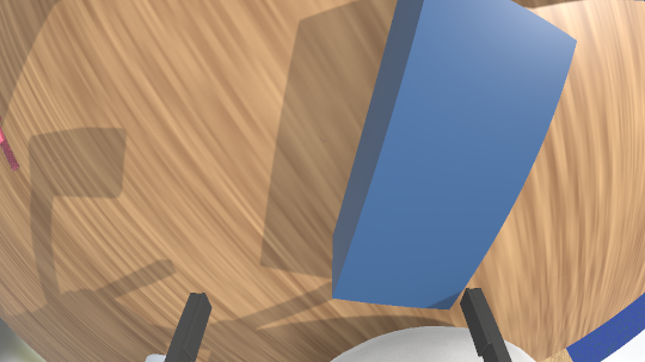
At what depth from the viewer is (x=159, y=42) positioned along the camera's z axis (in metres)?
0.092

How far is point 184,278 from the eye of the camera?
145mm

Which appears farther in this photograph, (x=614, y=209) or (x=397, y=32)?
(x=614, y=209)

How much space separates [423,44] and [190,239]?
0.414 feet

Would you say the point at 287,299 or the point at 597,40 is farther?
the point at 287,299

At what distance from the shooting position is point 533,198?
11.6cm

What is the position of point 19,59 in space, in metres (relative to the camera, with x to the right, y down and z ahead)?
(-0.158, -0.063, 0.089)

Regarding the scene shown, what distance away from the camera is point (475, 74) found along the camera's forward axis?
2.44 inches

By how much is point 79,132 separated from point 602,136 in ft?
0.819

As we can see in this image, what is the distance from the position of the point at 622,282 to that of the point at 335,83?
0.276 meters

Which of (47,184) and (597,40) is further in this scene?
(47,184)

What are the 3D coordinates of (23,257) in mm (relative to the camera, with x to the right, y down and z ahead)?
(-253, 63, 158)

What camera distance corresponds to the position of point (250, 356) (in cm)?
17.9

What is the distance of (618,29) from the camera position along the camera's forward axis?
0.246 ft

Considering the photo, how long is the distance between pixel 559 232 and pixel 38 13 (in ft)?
0.940

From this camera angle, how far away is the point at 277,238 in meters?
0.129

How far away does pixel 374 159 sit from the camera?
3.05 inches
